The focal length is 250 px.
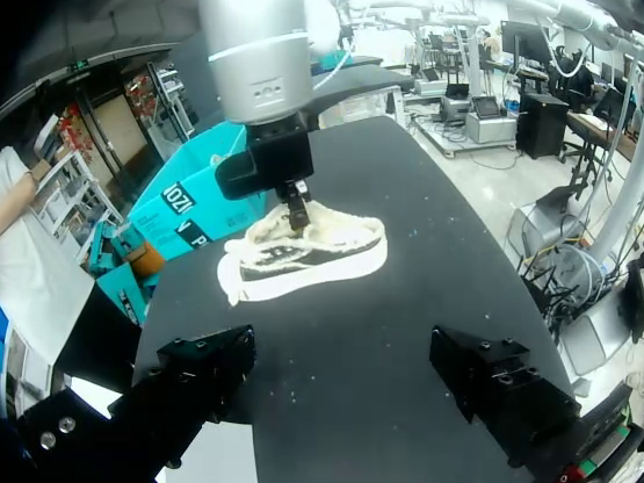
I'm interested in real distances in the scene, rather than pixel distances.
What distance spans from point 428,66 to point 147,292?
4457 mm

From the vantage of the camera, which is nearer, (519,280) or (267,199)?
(519,280)

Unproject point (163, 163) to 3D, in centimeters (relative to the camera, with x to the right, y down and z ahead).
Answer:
(-265.2, -128.5, 327.0)

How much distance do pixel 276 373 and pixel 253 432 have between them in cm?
8.8

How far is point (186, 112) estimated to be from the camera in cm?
301.2

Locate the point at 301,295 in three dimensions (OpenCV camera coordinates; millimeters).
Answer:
(-31, 77, 346)

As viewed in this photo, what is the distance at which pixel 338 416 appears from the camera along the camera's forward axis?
219 mm

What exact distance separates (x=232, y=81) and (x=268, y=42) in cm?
4.8

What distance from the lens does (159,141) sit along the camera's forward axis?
309.0 cm

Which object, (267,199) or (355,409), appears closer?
(355,409)

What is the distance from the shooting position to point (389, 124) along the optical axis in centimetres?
67.1

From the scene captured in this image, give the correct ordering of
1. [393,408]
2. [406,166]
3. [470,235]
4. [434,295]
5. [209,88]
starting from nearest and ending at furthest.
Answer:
[393,408] → [434,295] → [470,235] → [406,166] → [209,88]

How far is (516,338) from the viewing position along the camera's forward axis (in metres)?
0.20

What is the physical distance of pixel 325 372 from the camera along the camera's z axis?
0.26m

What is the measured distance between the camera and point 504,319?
8.87 inches

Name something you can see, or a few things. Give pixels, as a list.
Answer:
- shoe [311,256]

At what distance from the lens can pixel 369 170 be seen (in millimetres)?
515

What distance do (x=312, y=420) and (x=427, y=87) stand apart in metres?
3.47
